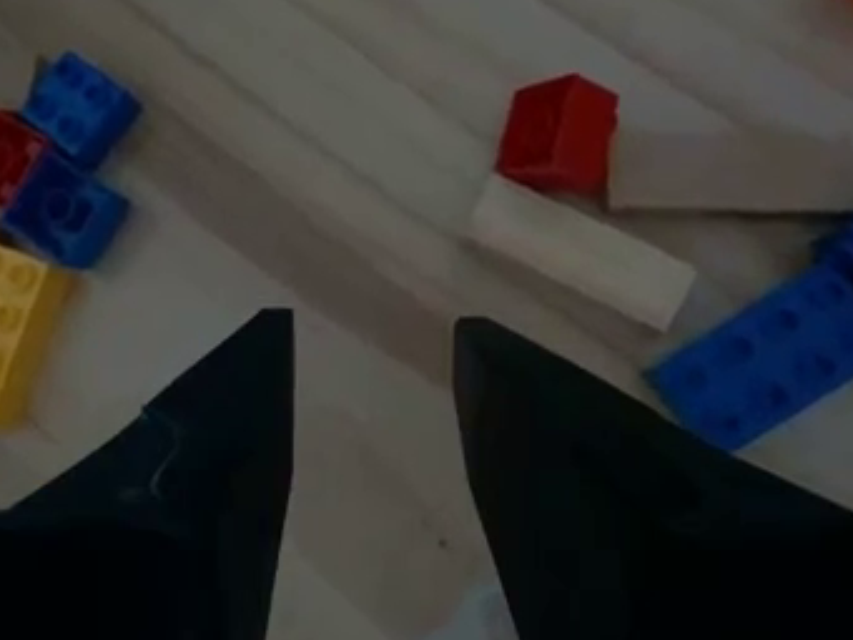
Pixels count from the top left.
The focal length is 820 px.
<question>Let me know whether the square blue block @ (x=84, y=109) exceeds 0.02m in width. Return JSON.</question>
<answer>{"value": true}</answer>
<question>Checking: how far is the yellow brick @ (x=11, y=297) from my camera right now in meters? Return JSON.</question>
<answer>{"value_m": 0.297}</answer>
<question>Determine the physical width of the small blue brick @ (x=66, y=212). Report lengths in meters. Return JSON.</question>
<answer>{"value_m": 0.039}</answer>
